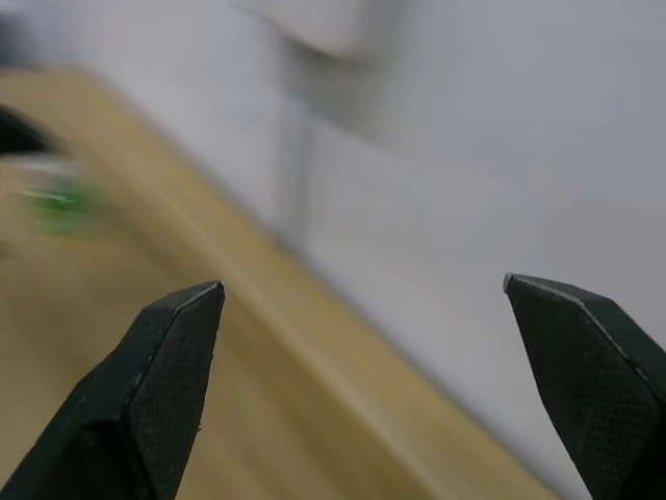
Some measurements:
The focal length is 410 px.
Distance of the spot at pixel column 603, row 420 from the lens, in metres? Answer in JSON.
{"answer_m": 0.067}
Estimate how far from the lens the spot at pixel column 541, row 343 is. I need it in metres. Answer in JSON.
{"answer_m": 0.085}
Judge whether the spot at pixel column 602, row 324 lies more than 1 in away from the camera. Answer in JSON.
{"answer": true}
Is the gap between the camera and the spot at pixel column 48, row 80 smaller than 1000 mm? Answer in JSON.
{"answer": true}
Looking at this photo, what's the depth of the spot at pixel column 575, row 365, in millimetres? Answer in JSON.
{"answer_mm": 73}
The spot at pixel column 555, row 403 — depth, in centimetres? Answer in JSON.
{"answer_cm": 8.0}
